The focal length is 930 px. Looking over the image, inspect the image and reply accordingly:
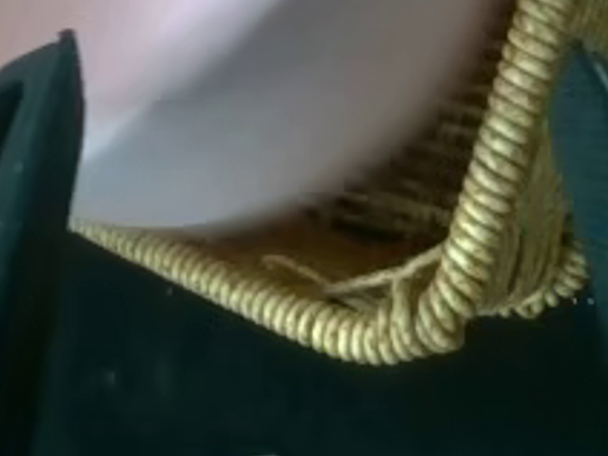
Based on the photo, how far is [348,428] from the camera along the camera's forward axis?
0.249 metres

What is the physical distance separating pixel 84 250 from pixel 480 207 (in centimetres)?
18.2

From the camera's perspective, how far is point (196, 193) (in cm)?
16.3

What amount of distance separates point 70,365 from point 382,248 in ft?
0.438

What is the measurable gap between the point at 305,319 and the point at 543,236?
0.165ft

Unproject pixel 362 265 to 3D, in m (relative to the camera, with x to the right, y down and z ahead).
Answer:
(0.012, 0.008, 0.204)

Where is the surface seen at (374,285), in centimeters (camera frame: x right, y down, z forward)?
(1.3, 1.0, 17.8)

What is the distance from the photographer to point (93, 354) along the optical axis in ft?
0.991

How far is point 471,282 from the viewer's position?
155mm

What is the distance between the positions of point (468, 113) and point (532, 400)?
6.7 cm

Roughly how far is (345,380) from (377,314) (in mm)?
84

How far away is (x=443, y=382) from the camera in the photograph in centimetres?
23.3

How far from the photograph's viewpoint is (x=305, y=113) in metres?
0.151

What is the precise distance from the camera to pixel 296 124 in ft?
0.498

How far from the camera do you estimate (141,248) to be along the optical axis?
19.8 cm

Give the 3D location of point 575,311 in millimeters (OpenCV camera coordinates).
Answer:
(60, 18, 215)

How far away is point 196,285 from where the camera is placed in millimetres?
190
